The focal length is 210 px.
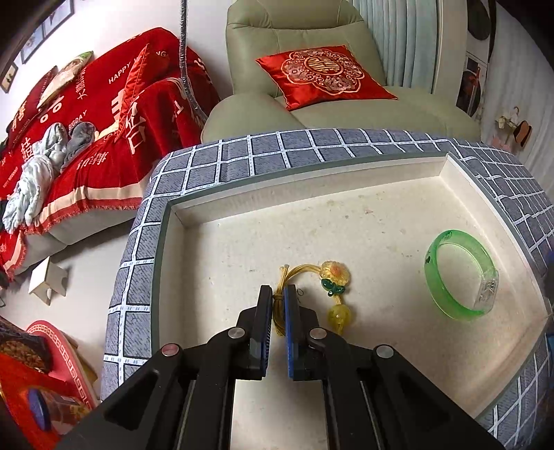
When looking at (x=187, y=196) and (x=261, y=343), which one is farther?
(x=187, y=196)

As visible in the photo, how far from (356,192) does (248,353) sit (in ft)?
0.528

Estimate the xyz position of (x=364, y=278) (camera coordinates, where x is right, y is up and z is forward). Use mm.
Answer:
(57, -28, 134)

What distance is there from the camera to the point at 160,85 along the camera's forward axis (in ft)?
1.517

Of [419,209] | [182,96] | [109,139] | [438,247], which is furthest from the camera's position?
[109,139]

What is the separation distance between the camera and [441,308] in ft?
0.362

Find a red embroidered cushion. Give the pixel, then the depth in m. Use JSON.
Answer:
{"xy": [323, 74], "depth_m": 0.567}

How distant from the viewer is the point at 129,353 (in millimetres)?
112

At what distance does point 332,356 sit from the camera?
6.6cm

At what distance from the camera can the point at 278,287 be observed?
0.136 meters

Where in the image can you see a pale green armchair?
[311, 35]

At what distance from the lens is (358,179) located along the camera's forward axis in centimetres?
17.8

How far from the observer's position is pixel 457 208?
164 mm

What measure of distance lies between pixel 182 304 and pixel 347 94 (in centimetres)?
73.6

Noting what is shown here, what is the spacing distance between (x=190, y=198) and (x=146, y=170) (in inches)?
22.65

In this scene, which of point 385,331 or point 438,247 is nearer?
point 385,331

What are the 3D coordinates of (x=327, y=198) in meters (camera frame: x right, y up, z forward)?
(0.041, 0.033, 0.182)

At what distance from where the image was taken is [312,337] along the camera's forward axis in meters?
0.077

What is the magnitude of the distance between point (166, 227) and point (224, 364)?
115 mm
